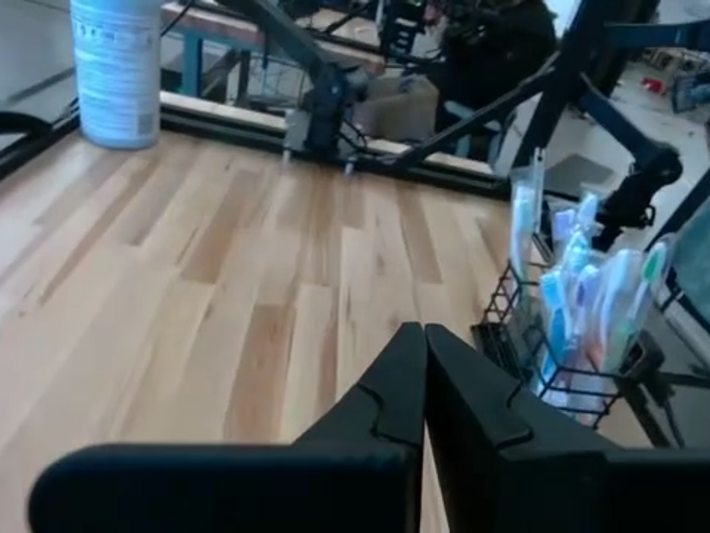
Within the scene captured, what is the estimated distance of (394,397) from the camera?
0.07 meters

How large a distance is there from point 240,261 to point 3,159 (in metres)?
0.33

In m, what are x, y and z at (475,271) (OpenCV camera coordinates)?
(0.163, 0.007, 0.639)

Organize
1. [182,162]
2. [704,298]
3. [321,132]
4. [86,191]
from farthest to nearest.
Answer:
[704,298] → [321,132] → [182,162] → [86,191]

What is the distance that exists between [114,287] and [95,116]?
13.30 inches

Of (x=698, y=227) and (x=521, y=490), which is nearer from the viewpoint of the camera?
(x=521, y=490)

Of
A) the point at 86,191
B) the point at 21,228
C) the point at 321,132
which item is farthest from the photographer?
the point at 321,132

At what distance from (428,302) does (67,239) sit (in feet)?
1.33

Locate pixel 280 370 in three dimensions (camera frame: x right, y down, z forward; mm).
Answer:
(-67, 95, 440)

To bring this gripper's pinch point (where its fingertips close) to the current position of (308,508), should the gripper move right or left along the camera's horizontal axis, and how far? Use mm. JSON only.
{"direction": "left", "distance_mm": 20}

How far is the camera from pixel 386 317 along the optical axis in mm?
527

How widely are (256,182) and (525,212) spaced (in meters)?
0.44

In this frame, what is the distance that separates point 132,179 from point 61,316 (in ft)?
0.90

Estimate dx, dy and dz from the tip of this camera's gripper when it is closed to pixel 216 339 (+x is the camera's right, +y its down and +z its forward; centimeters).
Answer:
(-14.5, 4.9, 34.8)

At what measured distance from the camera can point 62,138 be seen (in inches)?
28.40

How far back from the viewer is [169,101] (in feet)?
2.90

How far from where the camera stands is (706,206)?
243.7 centimetres

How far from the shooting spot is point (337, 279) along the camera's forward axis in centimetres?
57.0

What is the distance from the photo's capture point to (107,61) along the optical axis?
2.132 feet

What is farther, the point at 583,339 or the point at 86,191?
the point at 86,191

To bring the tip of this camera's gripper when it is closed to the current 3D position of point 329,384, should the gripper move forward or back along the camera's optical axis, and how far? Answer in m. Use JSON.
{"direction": "forward", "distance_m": 0.330}

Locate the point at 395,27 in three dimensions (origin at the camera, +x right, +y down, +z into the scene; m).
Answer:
(0.164, -0.953, 1.905)

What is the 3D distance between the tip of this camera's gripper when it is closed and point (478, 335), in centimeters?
43.8

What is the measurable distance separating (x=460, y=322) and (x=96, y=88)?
0.58 meters

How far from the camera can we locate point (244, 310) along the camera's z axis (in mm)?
498

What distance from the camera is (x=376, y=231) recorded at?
2.212ft

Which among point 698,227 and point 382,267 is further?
point 698,227
